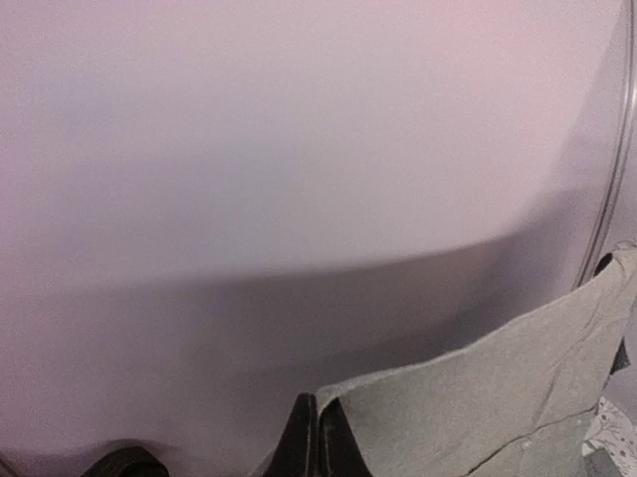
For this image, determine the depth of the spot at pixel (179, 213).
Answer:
Around 261 mm.
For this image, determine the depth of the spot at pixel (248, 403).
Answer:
Around 385 mm.
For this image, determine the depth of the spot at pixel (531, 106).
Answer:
Around 358 mm.
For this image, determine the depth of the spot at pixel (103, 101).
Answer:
Around 202 mm.
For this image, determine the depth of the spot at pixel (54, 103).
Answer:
Around 186 mm.
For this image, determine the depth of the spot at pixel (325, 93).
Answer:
Around 264 mm.
